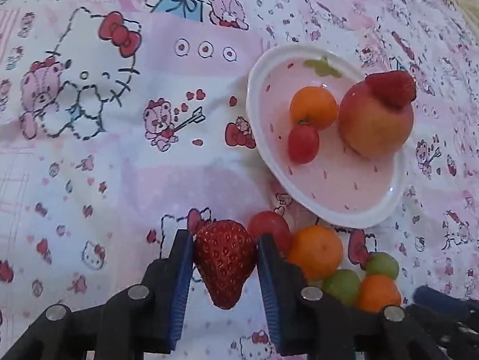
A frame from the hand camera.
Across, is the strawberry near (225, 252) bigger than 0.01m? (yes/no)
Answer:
yes
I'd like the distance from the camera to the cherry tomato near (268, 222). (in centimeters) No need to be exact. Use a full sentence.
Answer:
The depth of the cherry tomato near (268, 222) is 19cm.
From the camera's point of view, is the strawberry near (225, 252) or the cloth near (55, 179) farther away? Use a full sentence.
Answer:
Of the cloth near (55, 179) and the strawberry near (225, 252), the one with the larger depth is the cloth.
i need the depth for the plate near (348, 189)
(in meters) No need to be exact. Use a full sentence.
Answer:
From where the picture was taken, the plate near (348, 189) is about 0.25m away.
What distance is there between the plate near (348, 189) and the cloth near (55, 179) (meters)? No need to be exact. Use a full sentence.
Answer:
The Euclidean distance from the plate near (348, 189) to the cloth near (55, 179) measures 0.25m.
